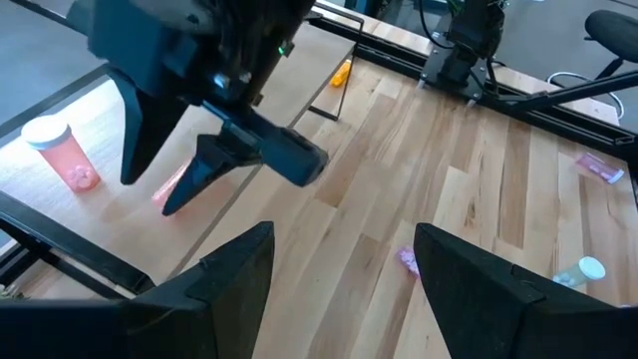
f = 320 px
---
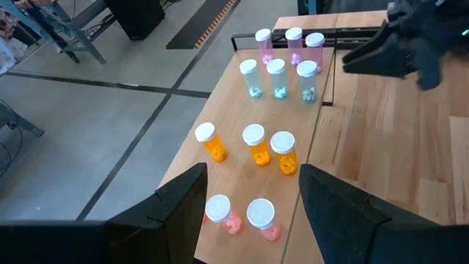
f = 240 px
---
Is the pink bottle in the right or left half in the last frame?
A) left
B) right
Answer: B)
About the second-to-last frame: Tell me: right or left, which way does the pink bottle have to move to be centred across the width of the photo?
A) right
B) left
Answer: A)
